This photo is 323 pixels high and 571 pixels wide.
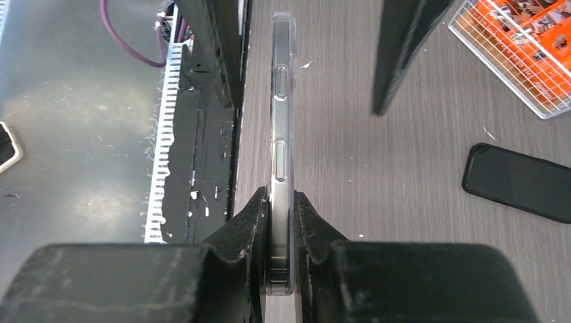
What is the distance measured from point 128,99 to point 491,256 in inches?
21.99

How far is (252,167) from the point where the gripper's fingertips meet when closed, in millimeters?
309

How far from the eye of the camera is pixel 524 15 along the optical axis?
41.2 cm

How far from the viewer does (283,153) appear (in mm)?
129

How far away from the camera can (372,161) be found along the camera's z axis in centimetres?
43.6

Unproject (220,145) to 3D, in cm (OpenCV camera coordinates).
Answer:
(-10.6, -2.8, 46.5)

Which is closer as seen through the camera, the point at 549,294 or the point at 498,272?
the point at 498,272

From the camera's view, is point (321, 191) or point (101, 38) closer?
point (321, 191)

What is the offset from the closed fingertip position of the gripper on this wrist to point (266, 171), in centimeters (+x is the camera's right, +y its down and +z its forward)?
(-2.9, -0.2, 30.0)

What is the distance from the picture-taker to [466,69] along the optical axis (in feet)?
1.460

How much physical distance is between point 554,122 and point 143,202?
0.628m

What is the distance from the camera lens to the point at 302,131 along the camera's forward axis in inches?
17.92

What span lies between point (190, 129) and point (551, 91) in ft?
1.712

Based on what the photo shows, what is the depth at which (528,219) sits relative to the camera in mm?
399

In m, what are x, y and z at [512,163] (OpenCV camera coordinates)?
(0.316, 0.002, 0.405)

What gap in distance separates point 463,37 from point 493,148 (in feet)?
0.592

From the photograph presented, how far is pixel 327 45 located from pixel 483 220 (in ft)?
1.153

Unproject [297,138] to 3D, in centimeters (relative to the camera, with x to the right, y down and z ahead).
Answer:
(1.6, -3.7, 45.4)

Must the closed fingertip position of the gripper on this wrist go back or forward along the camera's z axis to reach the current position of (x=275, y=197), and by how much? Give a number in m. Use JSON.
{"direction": "back", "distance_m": 0.030}

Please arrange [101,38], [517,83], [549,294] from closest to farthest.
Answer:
[549,294]
[517,83]
[101,38]

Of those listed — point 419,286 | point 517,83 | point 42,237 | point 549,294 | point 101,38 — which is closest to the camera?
point 419,286

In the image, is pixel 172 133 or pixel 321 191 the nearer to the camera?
pixel 321 191

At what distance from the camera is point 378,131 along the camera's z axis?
44.3 centimetres

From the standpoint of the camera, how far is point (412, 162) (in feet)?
1.409

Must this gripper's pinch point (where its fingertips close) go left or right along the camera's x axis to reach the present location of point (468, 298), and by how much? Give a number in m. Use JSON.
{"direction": "right", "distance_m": 0.022}

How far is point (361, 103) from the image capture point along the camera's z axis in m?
0.453
